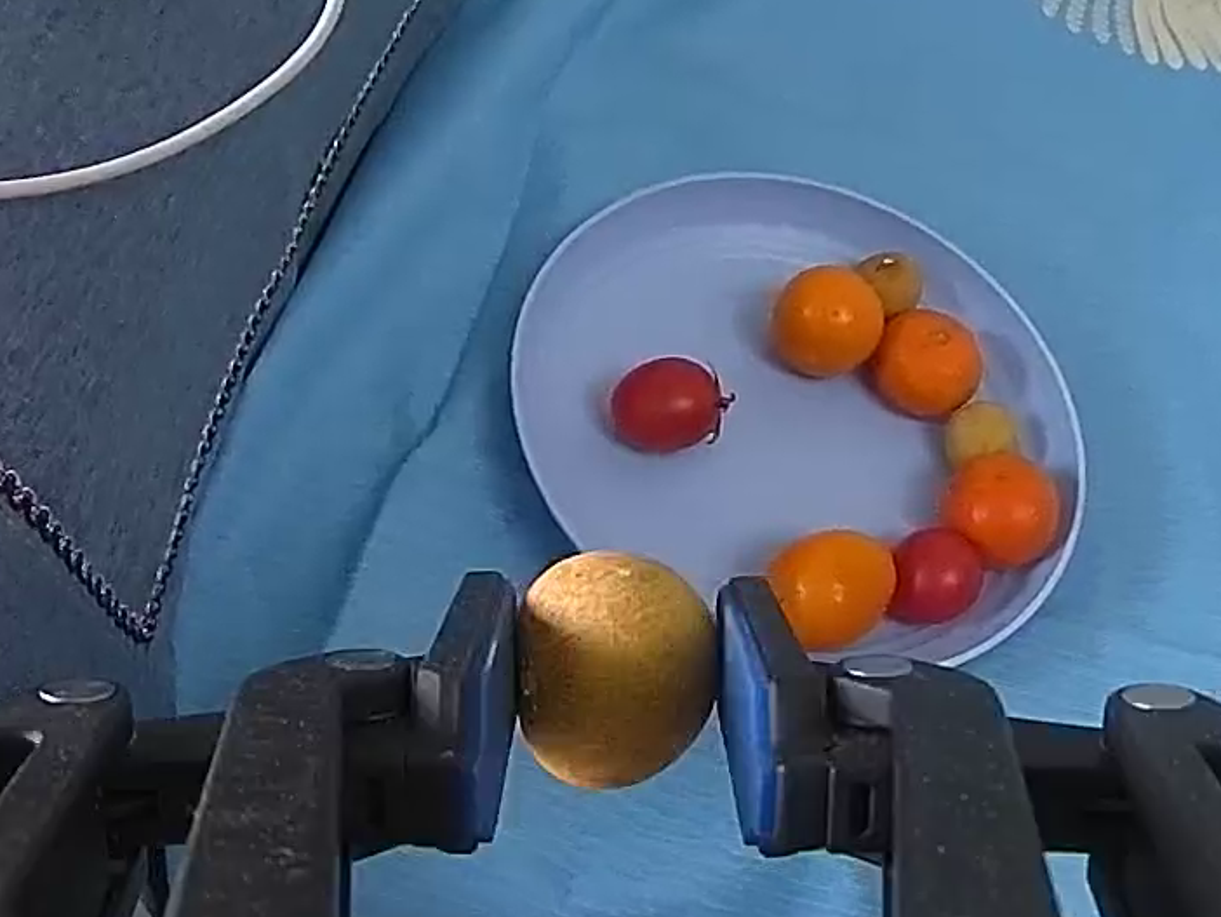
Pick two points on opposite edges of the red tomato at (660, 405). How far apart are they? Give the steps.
True size ≈ 3.7 cm
Endpoints: (609, 405), (729, 405)
Apparent size = 729 − 609 = 120 px
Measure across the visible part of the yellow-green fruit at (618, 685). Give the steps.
True size ≈ 2.5 cm
Endpoints: (618, 552), (618, 787)
Apparent size = 787 − 552 = 235 px
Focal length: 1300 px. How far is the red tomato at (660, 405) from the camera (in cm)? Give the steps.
Distance = focal length × true size ÷ apparent size = 1300 × 3.7 ÷ 120 = 40.1 cm
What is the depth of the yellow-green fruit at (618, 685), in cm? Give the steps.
Distance = focal length × true size ÷ apparent size = 1300 × 2.5 ÷ 235 = 13.8 cm
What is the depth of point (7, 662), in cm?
23.4
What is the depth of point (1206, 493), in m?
0.44
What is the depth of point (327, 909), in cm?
6.8
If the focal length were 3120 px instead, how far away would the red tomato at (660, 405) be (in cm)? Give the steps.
Distance = focal length × true size ÷ apparent size = 3120 × 3.7 ÷ 120 = 96.2 cm
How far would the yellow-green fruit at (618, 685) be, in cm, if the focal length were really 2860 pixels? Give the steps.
Distance = focal length × true size ÷ apparent size = 2860 × 2.5 ÷ 235 = 30.4 cm
